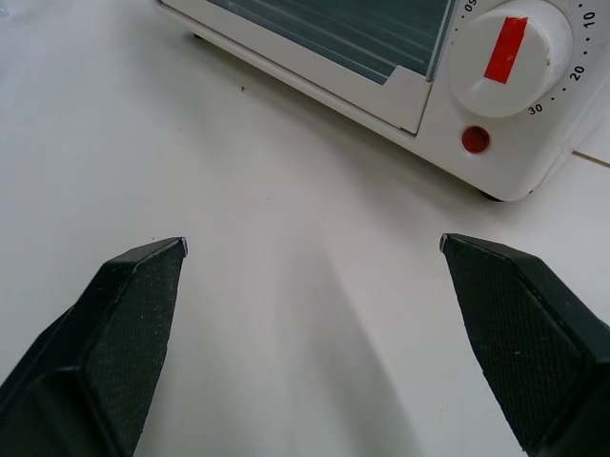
I'm about to grab the red lamp at pixel (475, 140). How wide is it (mm)? No need to be exact. Format: JSON
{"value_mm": 12}
Quick check: how far is the red lamp at pixel (475, 140) from the timer knob at pixel (507, 49) (mm)? No need to be exact. Format: JSON
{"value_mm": 42}
